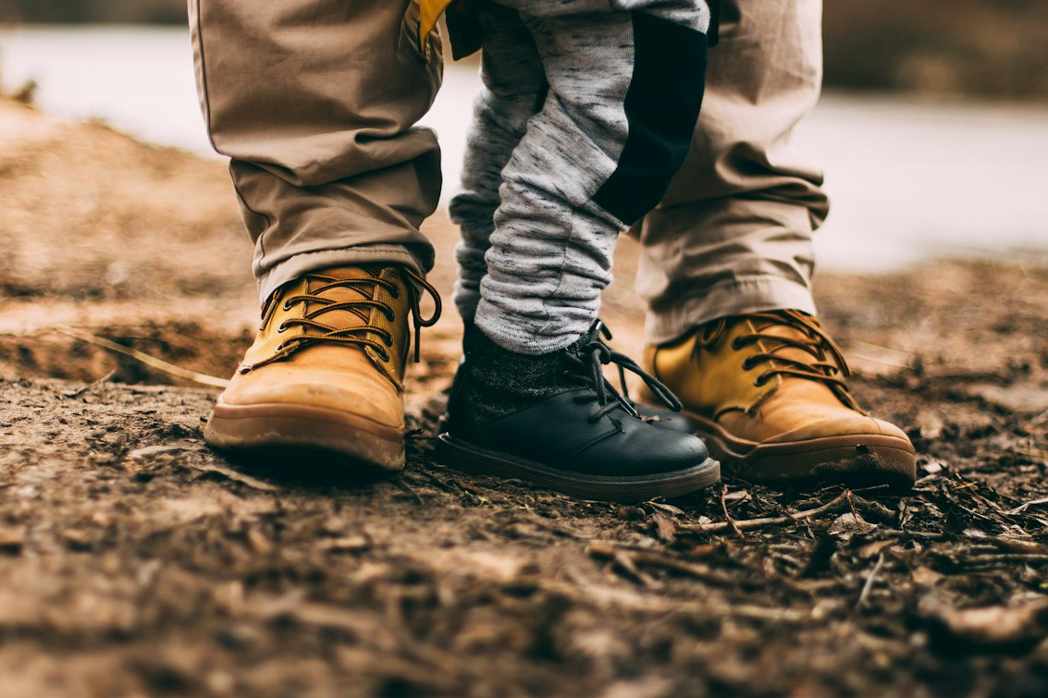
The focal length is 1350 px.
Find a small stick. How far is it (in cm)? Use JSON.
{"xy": [761, 520], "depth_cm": 71.8}
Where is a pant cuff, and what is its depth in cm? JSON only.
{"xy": [333, 261], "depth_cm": 75.8}
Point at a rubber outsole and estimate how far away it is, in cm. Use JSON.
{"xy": [580, 480], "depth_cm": 73.3}
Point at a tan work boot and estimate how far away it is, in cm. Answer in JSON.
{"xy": [779, 403], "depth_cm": 80.4}
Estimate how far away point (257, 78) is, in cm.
75.5
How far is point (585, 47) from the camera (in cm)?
69.5
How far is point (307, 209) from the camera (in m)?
0.770
